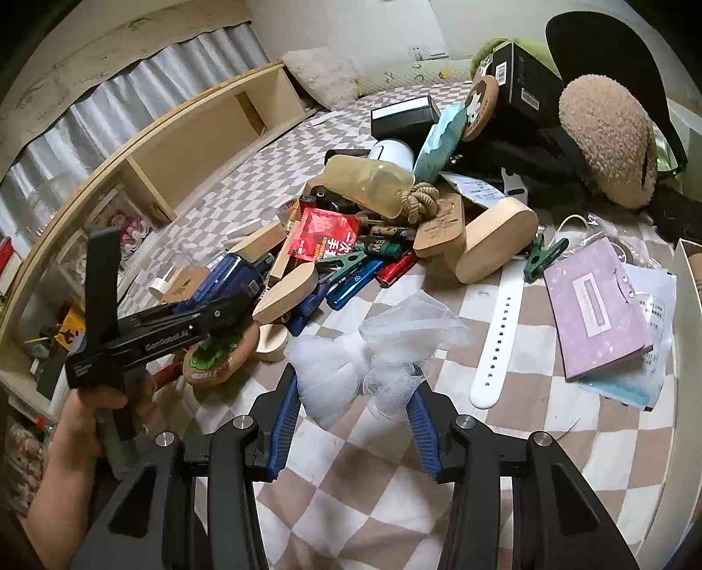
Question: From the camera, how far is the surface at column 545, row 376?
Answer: Around 5.4 in.

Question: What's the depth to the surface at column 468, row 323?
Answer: 7.3 in or so.

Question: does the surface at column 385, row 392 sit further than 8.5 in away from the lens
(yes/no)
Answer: No.

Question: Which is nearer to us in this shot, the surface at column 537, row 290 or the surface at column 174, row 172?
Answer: The surface at column 537, row 290 is nearer the lens.

